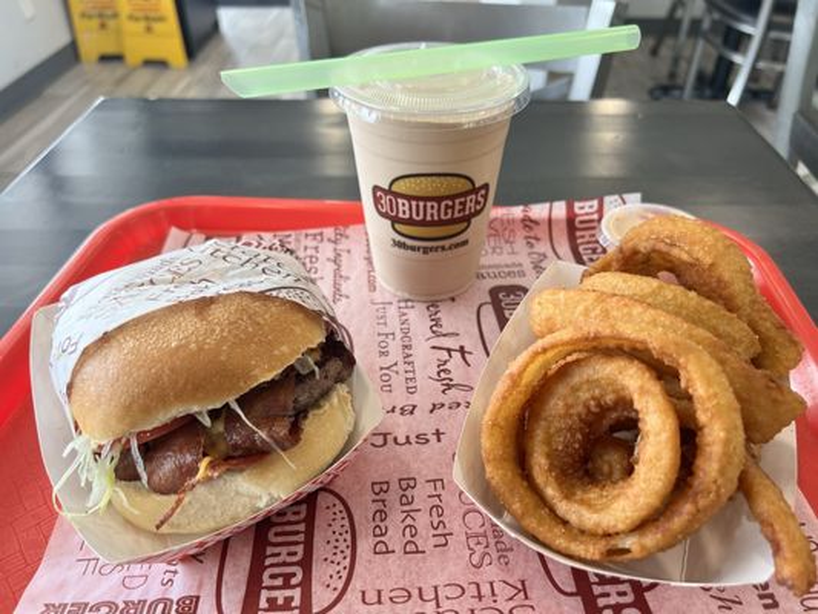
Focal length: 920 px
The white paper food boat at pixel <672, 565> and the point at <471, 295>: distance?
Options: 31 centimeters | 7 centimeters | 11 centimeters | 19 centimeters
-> 19 centimeters
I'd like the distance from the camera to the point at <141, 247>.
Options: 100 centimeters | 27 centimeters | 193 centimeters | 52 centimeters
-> 52 centimeters
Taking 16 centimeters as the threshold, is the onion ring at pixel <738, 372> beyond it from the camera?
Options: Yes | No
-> Yes
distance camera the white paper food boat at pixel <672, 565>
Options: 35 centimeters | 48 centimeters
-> 35 centimeters
